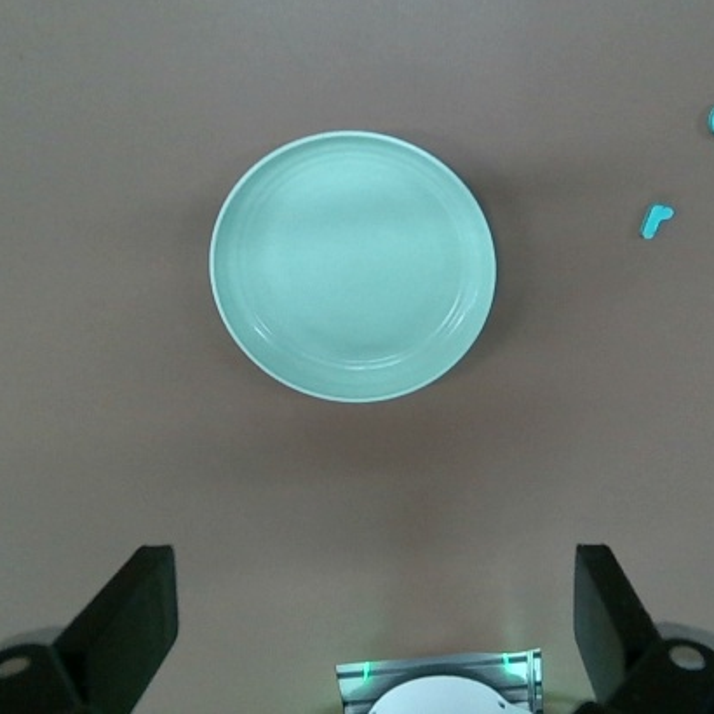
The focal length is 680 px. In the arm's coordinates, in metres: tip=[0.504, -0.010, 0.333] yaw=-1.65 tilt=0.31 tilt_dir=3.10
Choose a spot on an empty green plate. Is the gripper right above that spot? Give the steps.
Empty green plate: at (354, 269)
Where the gripper would land: (397, 209)
Error right in the image: about -0.032 m
Error up in the image: about -0.043 m
Image right, in the arm's axes = (cos(yaw), sin(yaw)) = (cos(-1.65), sin(-1.65)) = (-0.079, -0.997)
Image up, in the arm's axes = (-sin(yaw), cos(yaw)) = (0.997, -0.079)
Move = error right * image right + error up * image up = -0.032 * (-0.079, -0.997) + (-0.043) * (0.997, -0.079) = (-0.040, 0.035) m
Goal = tip + move = (0.504, -0.010) + (-0.040, 0.035) = (0.464, 0.025) m
Distance to move = sqrt((-0.040)^2 + 0.035^2) = 0.053 m
Lined up (within 0.02 m)? 0.053 >= 0.02, so no
